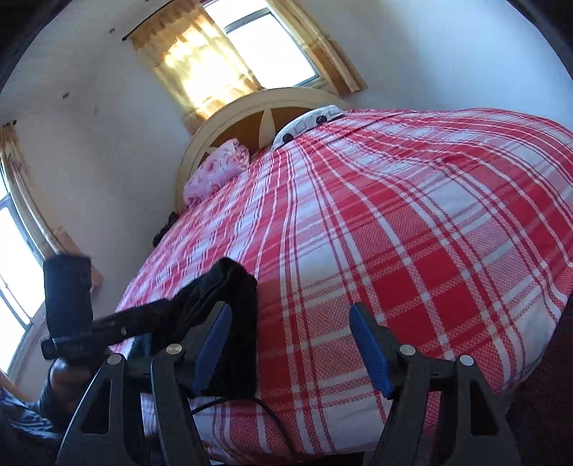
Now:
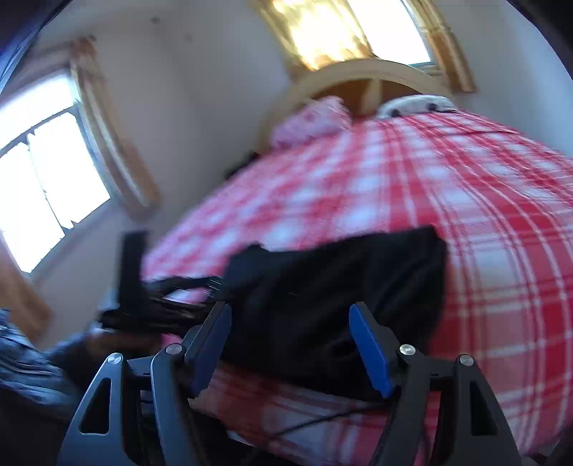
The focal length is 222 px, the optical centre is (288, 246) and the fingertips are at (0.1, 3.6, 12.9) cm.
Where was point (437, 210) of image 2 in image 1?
[283, 230]
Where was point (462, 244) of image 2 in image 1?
[290, 255]
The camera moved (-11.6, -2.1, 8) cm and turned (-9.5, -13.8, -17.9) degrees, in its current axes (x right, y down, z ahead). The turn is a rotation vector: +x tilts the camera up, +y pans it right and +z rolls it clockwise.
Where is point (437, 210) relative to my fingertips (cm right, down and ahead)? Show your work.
In image 1: (283, 230)
Lens distortion: too large to triangulate
Depth ≈ 25.3 cm
Right of the camera ≈ 20.5 cm
Down from the camera ≈ -4.9 cm
From the fingertips = (right, down, depth) - fingertips = (20.5, -4.9, 25.3) - (0.1, 3.6, 12.9) = (20.4, -8.5, 12.4) cm
Would closing now pinch that exact spot? no
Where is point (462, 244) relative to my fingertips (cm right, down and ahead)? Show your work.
In image 1: (290, 255)
Lens distortion: too large to triangulate
Depth ≈ 18.3 cm
Right of the camera ≈ 18.6 cm
Down from the camera ≈ -0.2 cm
From the fingertips = (right, down, depth) - fingertips = (18.6, -0.2, 18.3) - (0.1, 3.6, 12.9) = (18.5, -3.8, 5.4) cm
Would closing now pinch that exact spot? no
